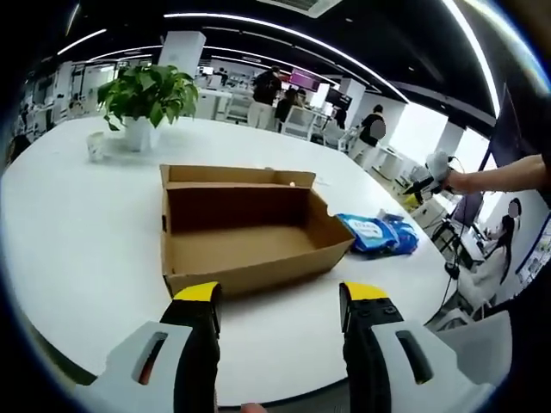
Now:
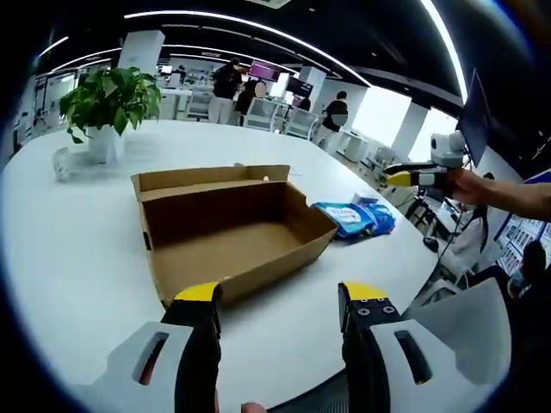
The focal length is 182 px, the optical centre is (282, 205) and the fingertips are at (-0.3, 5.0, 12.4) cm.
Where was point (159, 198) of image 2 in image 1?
[184, 188]
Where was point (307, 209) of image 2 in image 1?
[327, 217]
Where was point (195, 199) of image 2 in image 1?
[219, 193]
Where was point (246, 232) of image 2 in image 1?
[265, 232]
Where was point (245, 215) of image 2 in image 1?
[266, 216]
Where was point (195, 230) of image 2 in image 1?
[214, 222]
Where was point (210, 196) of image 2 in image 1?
[234, 193]
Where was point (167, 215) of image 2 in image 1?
[190, 205]
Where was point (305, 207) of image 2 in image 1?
[325, 215]
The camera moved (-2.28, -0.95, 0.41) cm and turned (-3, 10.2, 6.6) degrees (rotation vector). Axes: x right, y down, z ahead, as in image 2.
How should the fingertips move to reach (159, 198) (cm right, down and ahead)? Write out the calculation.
Match in image 1: (184, 188)
Lens distortion: too large to triangulate
Depth by eye ≈ 21.7 cm
Right of the camera ≈ -17.6 cm
Down from the camera ≈ -1.0 cm
Offset = (right, down, depth) - fingertips = (-17.6, -1.0, 21.7) - (-0.3, 5.0, 12.4) = (-17.3, -6.0, 9.3) cm
Between the fingers? no
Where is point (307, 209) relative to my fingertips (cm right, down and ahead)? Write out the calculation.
Match in image 1: (327, 217)
Lens distortion: too large to triangulate
Depth by eye ≈ 35.7 cm
Right of the camera ≈ 5.0 cm
Down from the camera ≈ 0.9 cm
Offset = (right, down, depth) - fingertips = (5.0, 0.9, 35.7) - (-0.3, 5.0, 12.4) = (5.3, -4.1, 23.3) cm
Between the fingers? no
